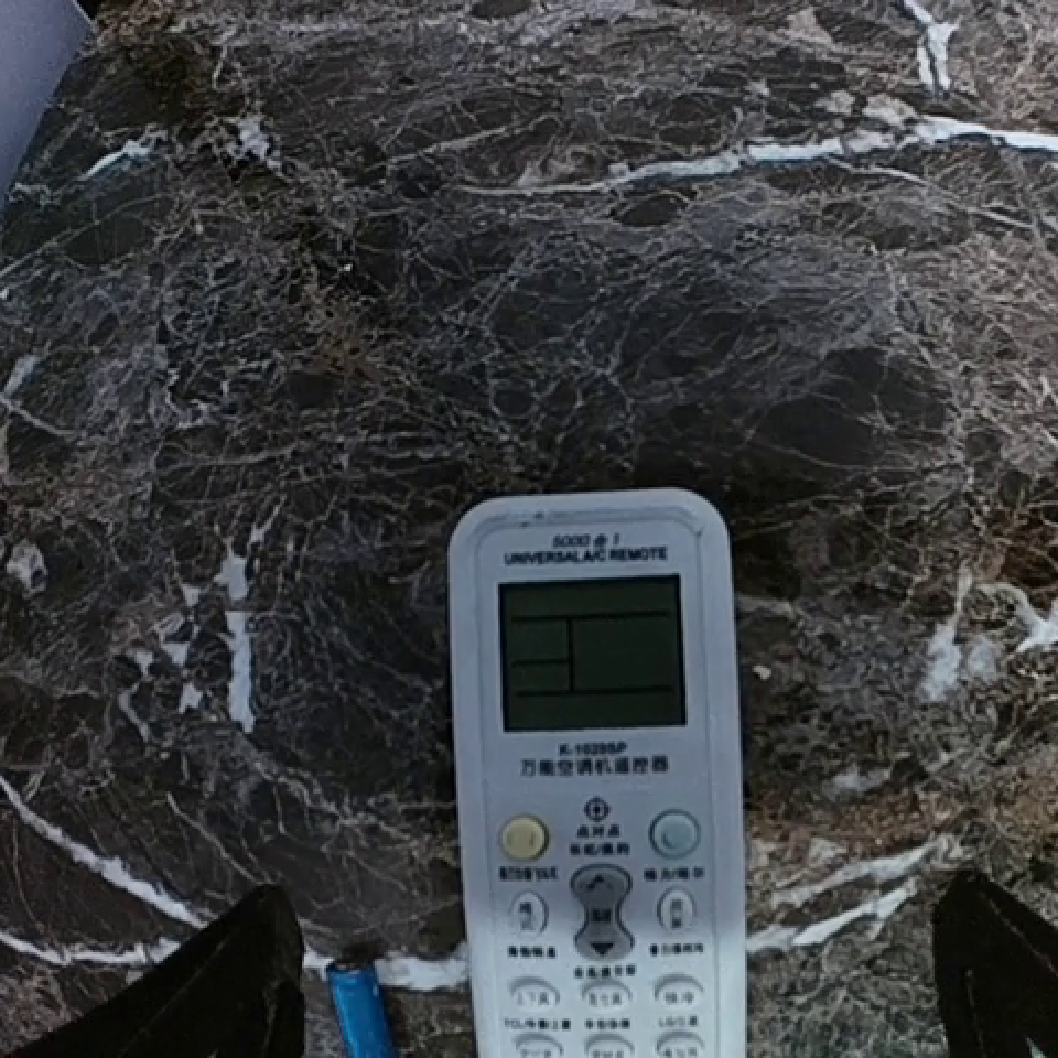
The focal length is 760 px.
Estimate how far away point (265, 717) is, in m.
0.15
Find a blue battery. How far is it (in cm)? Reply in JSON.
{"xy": [353, 986], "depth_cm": 12.9}
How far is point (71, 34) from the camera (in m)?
0.20
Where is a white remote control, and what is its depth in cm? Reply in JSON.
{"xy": [594, 671], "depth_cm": 12.5}
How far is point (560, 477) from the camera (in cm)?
15.2
